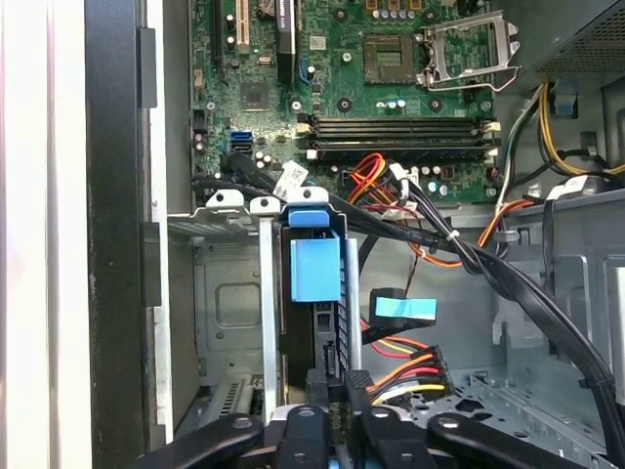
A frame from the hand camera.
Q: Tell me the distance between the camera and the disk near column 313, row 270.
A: Seen from the camera, the disk near column 313, row 270 lies at a depth of 16.2 cm.
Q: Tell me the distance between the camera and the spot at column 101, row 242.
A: Seen from the camera, the spot at column 101, row 242 lies at a depth of 13.9 cm.
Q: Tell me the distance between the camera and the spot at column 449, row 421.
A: Seen from the camera, the spot at column 449, row 421 lies at a depth of 10.7 cm.
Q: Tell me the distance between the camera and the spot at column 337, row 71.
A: Seen from the camera, the spot at column 337, row 71 lies at a depth of 31.0 cm.
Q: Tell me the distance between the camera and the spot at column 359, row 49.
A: Seen from the camera, the spot at column 359, row 49 lies at a depth of 31.2 cm.
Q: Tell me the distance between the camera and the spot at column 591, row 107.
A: Seen from the camera, the spot at column 591, row 107 lies at a depth of 33.7 cm.
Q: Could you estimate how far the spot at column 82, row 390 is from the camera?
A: Seen from the camera, the spot at column 82, row 390 lies at a depth of 30.2 cm.
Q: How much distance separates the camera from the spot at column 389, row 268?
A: The spot at column 389, row 268 lies at roughly 32.4 cm from the camera.
